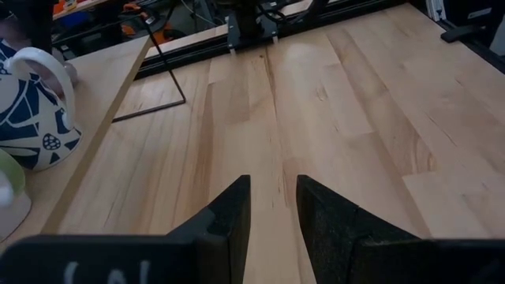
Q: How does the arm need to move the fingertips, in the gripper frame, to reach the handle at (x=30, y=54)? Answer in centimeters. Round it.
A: 20 cm left; 5 cm up; 12 cm forward
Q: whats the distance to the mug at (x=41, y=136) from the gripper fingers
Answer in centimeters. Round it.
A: 25 cm
